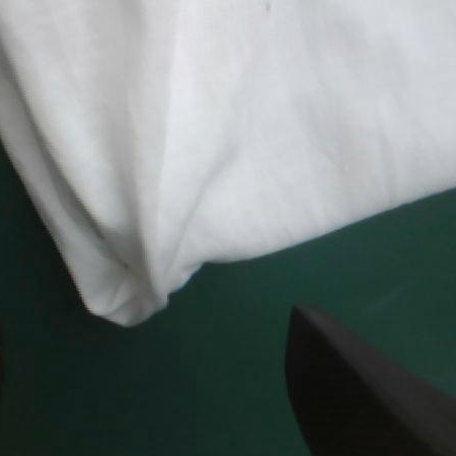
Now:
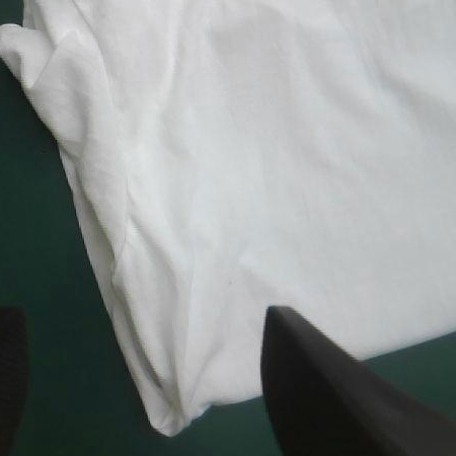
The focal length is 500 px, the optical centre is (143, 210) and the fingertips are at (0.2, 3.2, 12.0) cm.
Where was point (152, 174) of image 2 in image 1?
out of view
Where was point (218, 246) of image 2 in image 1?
out of view
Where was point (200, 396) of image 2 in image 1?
[186, 253]
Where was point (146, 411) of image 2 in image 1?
[75, 280]
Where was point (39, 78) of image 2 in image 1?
out of view
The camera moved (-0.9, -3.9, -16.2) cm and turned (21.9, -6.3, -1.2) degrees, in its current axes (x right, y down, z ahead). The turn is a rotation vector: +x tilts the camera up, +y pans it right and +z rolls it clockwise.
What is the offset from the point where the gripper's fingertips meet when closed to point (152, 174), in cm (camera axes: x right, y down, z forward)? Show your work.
In image 1: out of view, so can't triangulate
Depth: about 30.0 cm
Right of the camera = (x - centre x) * depth / focal length = (152 - 143) * 30.0 / 500 = 0.5 cm
Down from the camera = (y - centre y) * depth / focal length = (174 - 210) * 30.0 / 500 = -2.2 cm
From the fingertips = (right, down, depth) - fingertips = (0.5, -2.2, 30.0) - (0.2, 3.2, 12.0) = (0.3, -5.4, 18.0) cm
Would closing now pinch that exact spot? no
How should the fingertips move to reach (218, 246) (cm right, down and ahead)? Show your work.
In image 1: out of view, so can't triangulate
Depth: about 29.9 cm
Right of the camera = (x - centre x) * depth / focal length = (218 - 143) * 29.9 / 500 = 4.5 cm
Down from the camera = (y - centre y) * depth / focal length = (246 - 210) * 29.9 / 500 = 2.2 cm
From the fingertips = (right, down, depth) - fingertips = (4.5, 2.2, 29.9) - (0.2, 3.2, 12.0) = (4.3, -1.0, 17.9) cm
Would closing now pinch that exact spot? no
